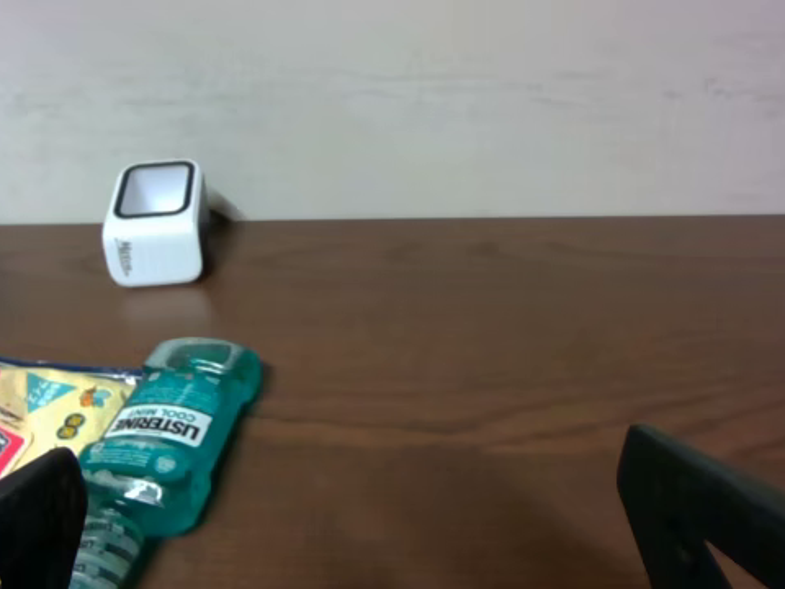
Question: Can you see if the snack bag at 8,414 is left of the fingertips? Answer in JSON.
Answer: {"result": true}

